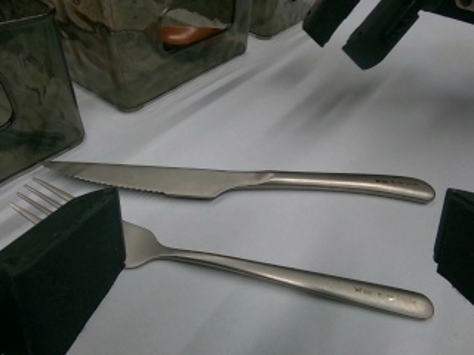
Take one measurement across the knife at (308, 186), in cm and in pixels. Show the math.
Physical span ≈ 21.7 cm
Edges: (77, 177), (435, 192)
Span in pixels = √((435 - 77)² + (192 - 177)²) = 358 px
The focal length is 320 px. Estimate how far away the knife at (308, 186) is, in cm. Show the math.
Depth = focal length × physical span / span in pixels = 320 × 21.7 / 358 = 19.4 cm
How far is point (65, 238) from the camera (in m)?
0.063
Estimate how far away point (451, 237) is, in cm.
7.7
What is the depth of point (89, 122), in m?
0.215
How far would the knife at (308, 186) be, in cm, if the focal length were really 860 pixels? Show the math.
Depth = focal length × physical span / span in pixels = 860 × 21.7 / 358 = 52.1 cm
